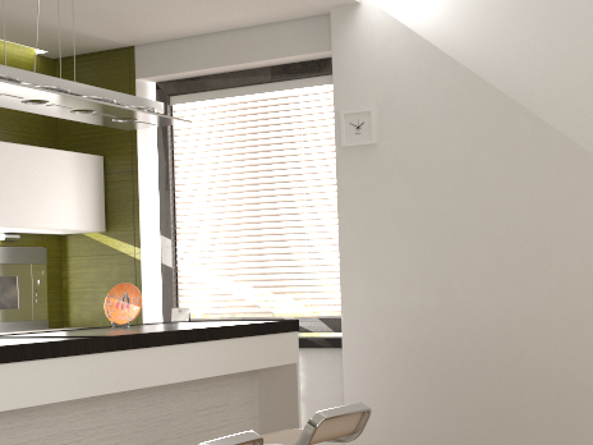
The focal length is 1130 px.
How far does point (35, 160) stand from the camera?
585 cm

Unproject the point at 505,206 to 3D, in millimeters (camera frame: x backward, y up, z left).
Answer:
(-5313, 71, -952)

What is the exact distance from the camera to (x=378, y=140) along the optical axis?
5.59 meters

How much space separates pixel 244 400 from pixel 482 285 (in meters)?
1.23

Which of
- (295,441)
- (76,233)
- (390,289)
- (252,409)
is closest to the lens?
(295,441)

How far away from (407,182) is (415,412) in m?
1.10

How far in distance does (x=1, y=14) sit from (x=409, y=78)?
2.01 metres

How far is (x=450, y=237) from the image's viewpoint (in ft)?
17.8

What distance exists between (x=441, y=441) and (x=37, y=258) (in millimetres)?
2475

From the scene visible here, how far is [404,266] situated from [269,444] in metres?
1.79

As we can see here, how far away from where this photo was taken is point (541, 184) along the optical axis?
207 inches

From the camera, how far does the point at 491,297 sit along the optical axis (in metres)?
5.32

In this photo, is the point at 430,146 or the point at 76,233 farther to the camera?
the point at 76,233

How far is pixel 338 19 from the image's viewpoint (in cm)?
571

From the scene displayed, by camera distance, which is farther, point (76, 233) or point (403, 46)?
point (76, 233)

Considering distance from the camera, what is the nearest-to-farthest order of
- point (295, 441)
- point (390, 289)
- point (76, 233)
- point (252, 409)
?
point (295, 441) → point (252, 409) → point (390, 289) → point (76, 233)

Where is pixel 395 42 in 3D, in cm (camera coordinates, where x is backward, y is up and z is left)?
(-557, 87, -47)

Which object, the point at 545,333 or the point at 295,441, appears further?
the point at 545,333

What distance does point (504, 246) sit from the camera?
5.31 meters

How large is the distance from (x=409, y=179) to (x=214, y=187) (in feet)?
4.23

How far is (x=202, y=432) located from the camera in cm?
475

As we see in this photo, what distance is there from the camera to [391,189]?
5.55 meters

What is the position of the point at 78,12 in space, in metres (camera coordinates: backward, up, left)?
(-5.53, 1.03, 1.07)
